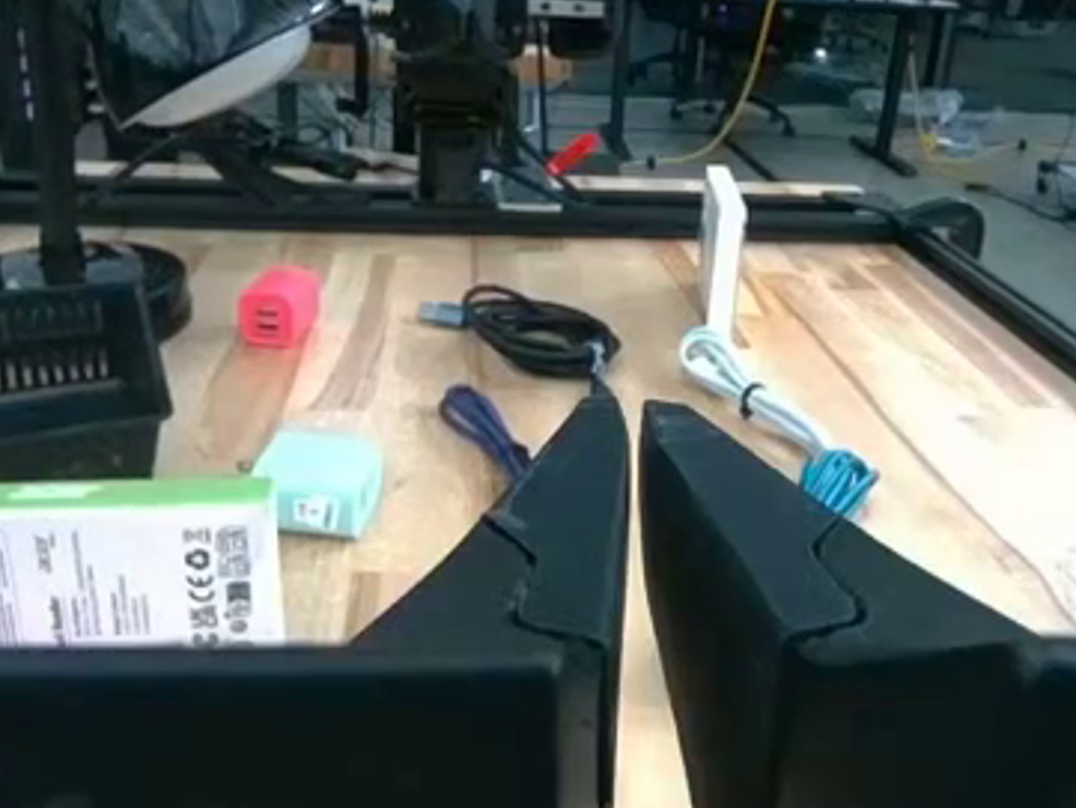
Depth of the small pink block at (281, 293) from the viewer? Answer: about 53.3 centimeters
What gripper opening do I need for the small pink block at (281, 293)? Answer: about 4.2 centimeters
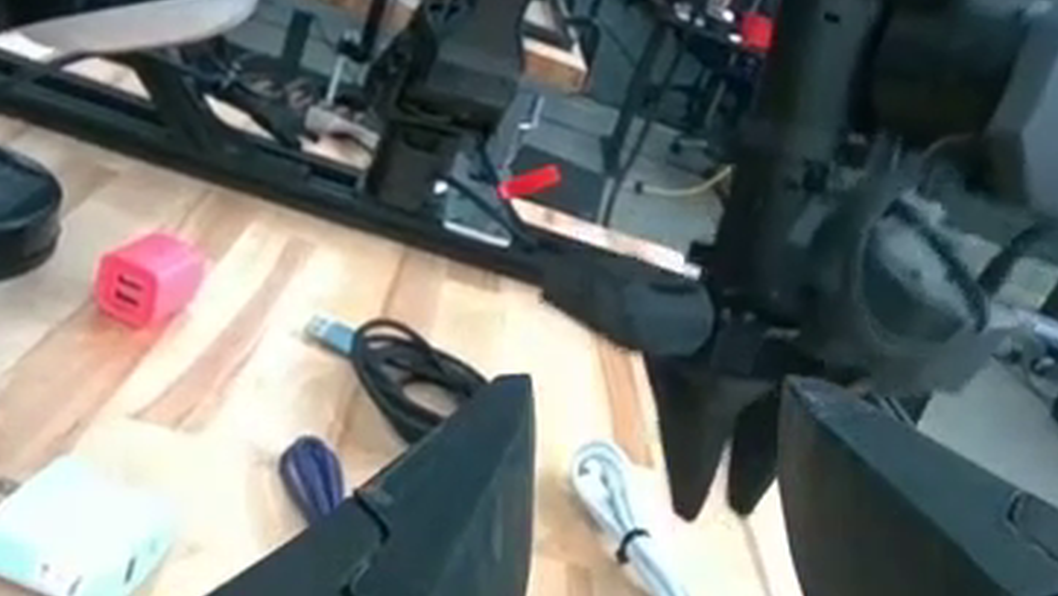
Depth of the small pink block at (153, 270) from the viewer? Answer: about 44.8 centimeters
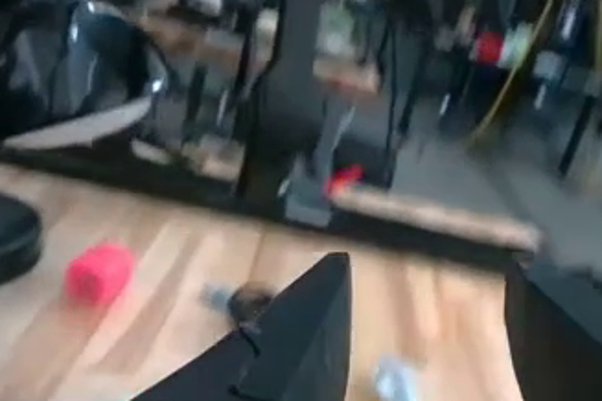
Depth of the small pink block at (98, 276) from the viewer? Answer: about 44.9 centimeters
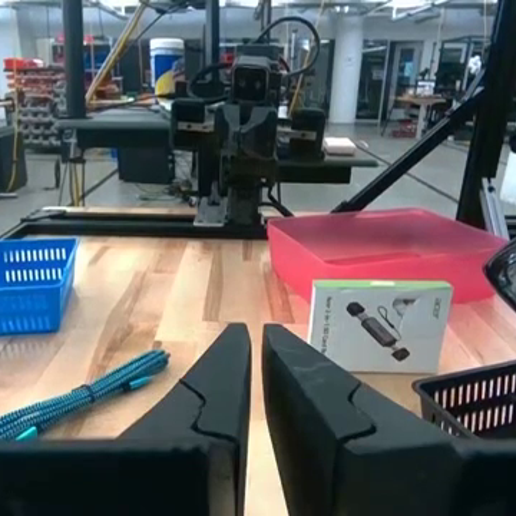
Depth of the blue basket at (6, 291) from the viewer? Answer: about 52.5 centimeters
